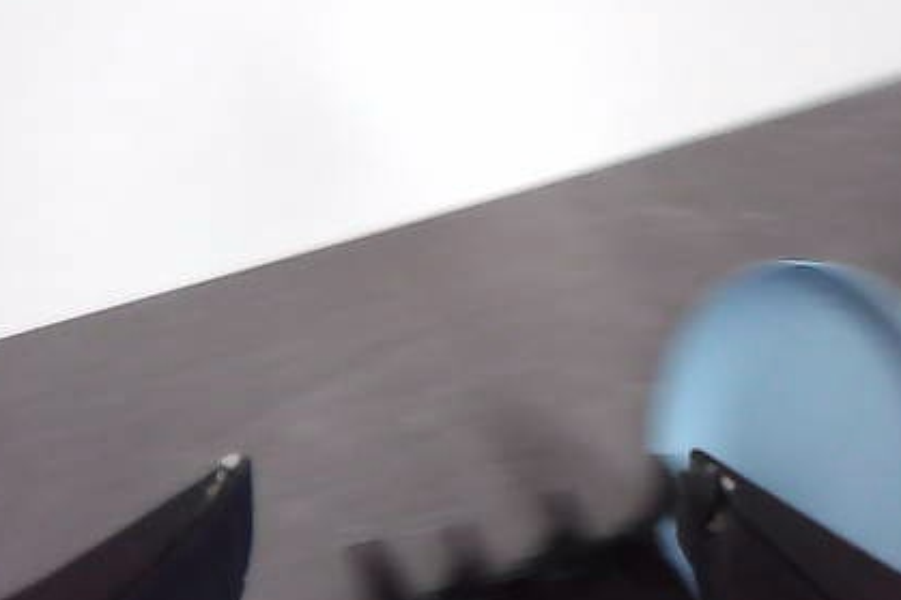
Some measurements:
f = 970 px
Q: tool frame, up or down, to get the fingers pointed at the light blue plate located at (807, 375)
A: down
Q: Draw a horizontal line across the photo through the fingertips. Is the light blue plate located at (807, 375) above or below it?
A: Above.
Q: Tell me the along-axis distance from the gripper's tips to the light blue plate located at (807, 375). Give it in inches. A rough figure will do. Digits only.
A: 14
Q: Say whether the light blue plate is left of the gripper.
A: No.
